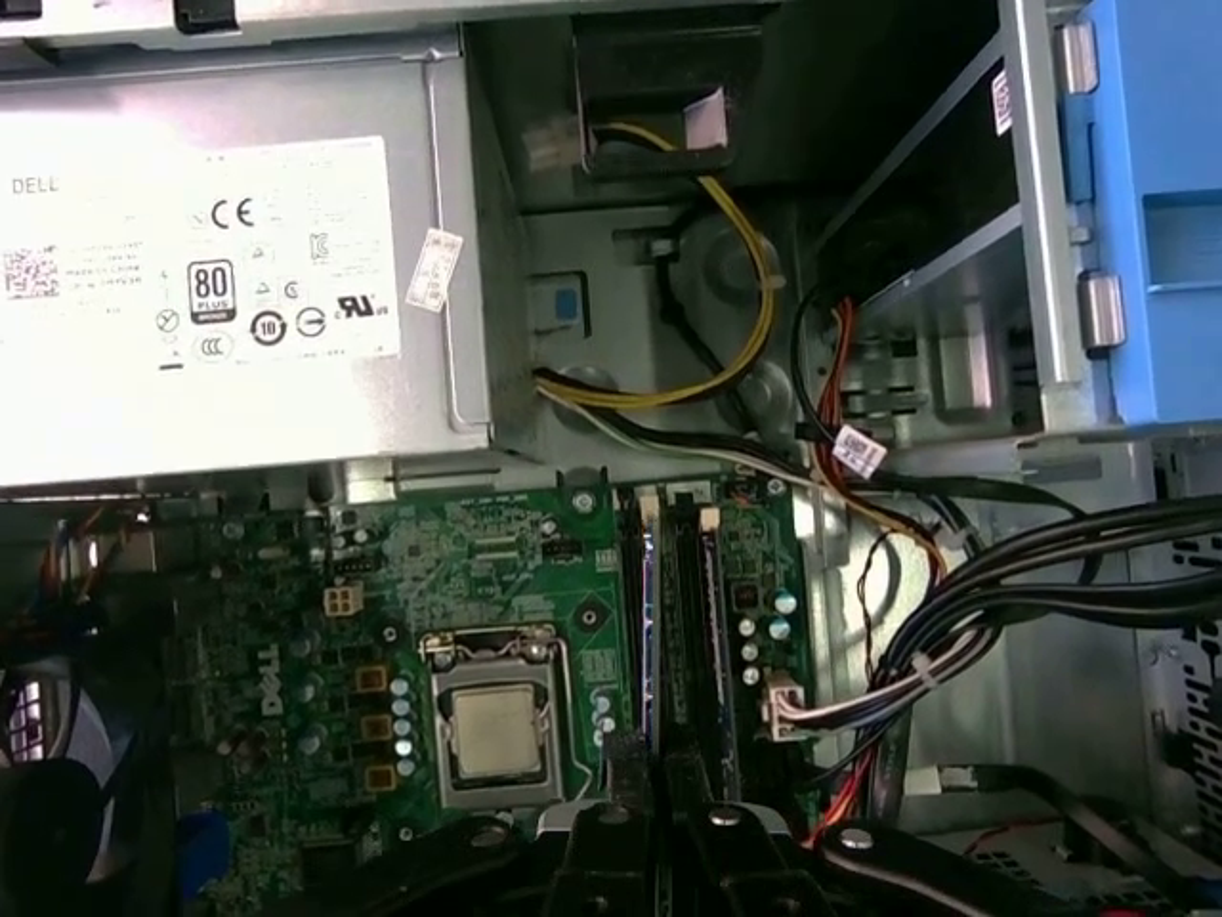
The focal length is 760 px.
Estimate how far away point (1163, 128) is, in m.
0.135
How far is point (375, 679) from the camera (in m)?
0.276
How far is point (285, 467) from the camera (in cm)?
14.7
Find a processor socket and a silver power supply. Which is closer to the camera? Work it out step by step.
Processor socket: at (493, 728), depth ≈ 27.7 cm
Silver power supply: at (212, 268), depth ≈ 14.4 cm
Comparison: 14.4 < 27.7
Answer: silver power supply
